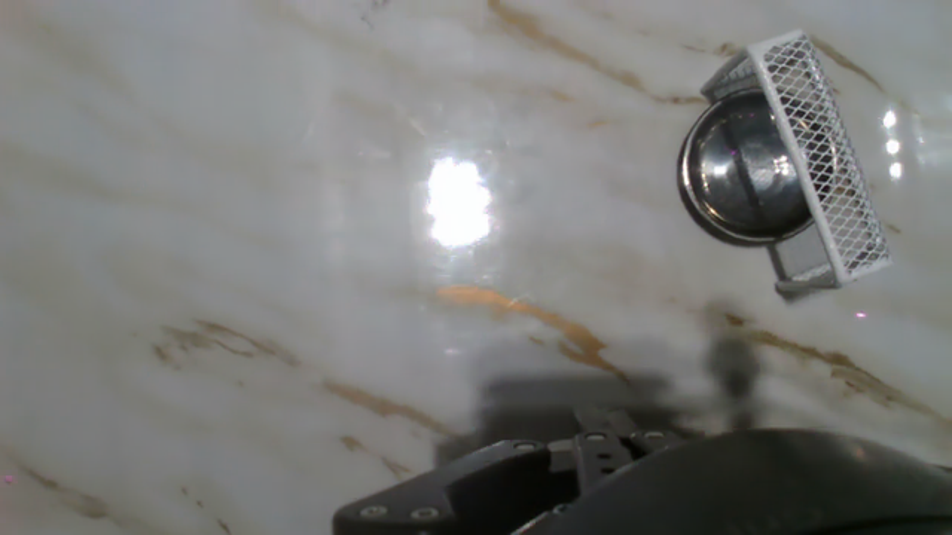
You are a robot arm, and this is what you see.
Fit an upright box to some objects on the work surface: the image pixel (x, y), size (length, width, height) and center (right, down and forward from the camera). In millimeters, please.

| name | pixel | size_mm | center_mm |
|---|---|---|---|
| white wire mesh basket | [845, 241] | [116, 31, 66] | [150, -47, 319] |

